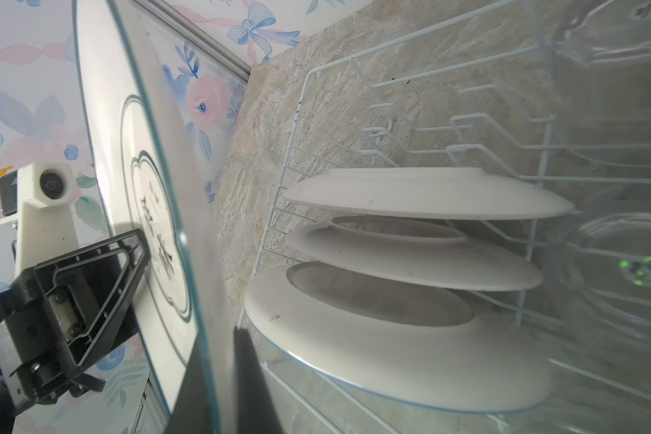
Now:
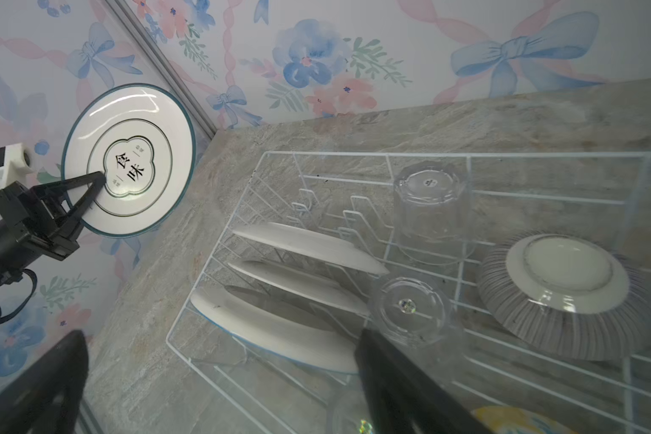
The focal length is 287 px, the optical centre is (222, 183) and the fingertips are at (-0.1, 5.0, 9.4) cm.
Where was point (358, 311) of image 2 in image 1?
[515, 283]
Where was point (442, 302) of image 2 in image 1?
out of view
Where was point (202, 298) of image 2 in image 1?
[255, 303]
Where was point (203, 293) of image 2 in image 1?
[257, 291]
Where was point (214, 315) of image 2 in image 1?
[272, 332]
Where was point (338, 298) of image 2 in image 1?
[471, 269]
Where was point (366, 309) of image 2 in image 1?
[532, 274]
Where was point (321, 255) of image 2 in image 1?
[429, 208]
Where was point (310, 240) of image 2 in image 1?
[405, 186]
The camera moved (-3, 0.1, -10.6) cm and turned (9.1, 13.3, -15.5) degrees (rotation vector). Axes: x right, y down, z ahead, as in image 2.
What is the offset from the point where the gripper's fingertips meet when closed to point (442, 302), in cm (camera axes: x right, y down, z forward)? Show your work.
In image 1: out of view, so can't triangulate
Estimated depth ≈ 25.1 cm
Right of the camera ≈ 19.5 cm
Down from the camera ≈ 9.8 cm
From the fingertips = (right, down, depth) − fingertips = (19.5, 9.8, 25.1) − (-0.1, 5.0, 9.4) = (19.6, 4.8, 15.7) cm
Is that point where the fingertips would close? no
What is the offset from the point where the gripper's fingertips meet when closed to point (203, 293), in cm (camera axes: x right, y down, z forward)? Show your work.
In image 1: (257, 291)
Lens distortion: small
Without the rotation = (257, 291) rotated by (-9.1, -13.3, 15.5) degrees = (151, 345)
Parallax in x = 151 − 203 = -52 px
Pixels from centre = 151 − 222 = -71 px
Depth = (focal length × move right − pixels from centre × move ahead) ÷ parallax = (287 × (-3) − (-71) × (-10.6)) ÷ (-52) = (-861 − 752.6) ÷ (-52) = -1613.6 ÷ (-52) = 31.0 cm
Right of the camera ≈ -2.0 cm
Down from the camera ≈ 11.2 cm
From the fingertips = (right, down, depth) − fingertips = (-2.0, 11.2, 31.0) − (-0.1, 5.0, 9.4) = (-1.9, 6.2, 21.6) cm
Is that point where the fingertips would close? no
